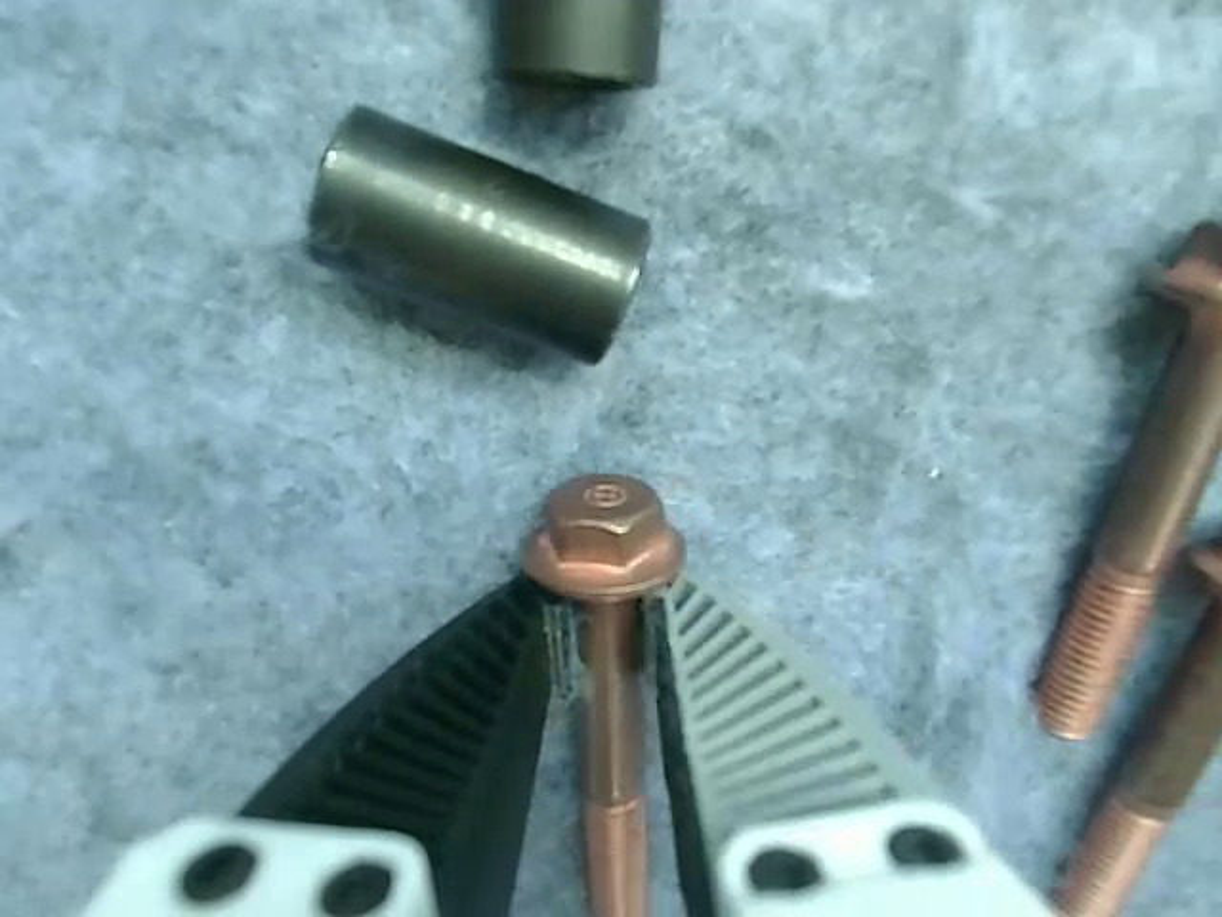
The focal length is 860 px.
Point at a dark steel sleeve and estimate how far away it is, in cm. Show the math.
Location: (426, 218)
Opposite edges: (318, 174), (628, 299)
Size in the image = √((628 - 318)² + (299 - 174)²) = 334 px
Real size ≈ 3.4 cm
Depth = focal length × real size / size in the image = 860 × 3.4 / 334 = 8.8 cm
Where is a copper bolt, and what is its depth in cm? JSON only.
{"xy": [1173, 457], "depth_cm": 11.0}
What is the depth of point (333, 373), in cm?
10.9
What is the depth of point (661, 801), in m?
0.130
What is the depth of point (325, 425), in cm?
11.1
